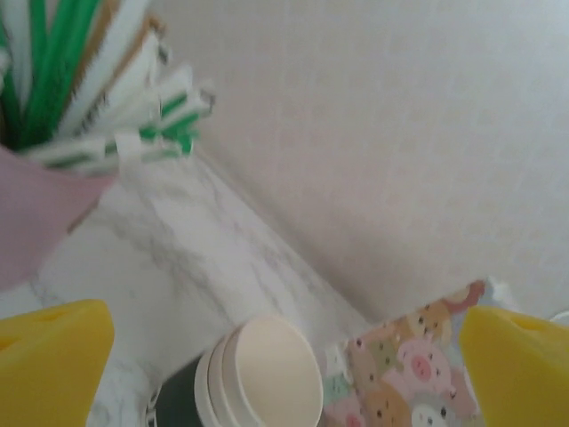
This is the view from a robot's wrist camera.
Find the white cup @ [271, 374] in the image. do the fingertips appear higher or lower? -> Higher.
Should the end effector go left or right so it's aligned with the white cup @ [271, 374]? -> Left.
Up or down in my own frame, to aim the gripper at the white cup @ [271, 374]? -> Down.
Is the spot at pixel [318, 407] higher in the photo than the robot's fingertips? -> No.
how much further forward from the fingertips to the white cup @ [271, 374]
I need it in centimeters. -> 11.3 cm.
